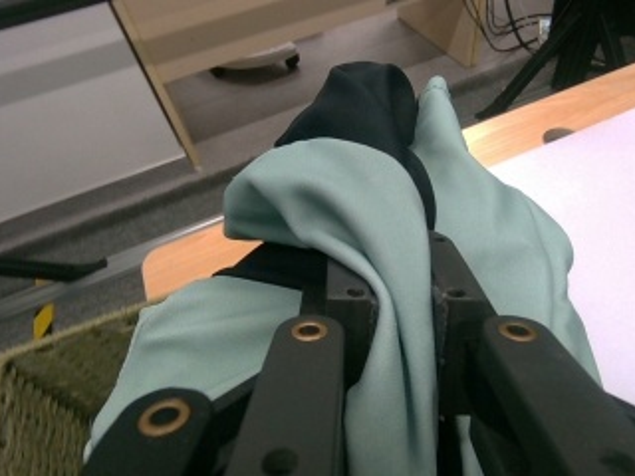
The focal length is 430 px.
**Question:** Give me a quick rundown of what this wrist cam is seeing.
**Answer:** The gripper is holding up a bunched piece of fabric, pale green with a dark part, in front of a light wood table. A woven basket sits at the lower left. Behind are a grey floor, some furniture and a few loose cables.

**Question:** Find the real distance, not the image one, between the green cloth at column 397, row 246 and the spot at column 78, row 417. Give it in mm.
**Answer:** Around 371 mm.

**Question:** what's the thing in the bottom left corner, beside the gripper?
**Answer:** a woven basket

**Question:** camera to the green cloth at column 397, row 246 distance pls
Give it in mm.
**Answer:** Around 91 mm.

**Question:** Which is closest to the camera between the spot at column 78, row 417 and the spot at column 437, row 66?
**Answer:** The spot at column 78, row 417.

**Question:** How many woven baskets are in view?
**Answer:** There's one woven basket.

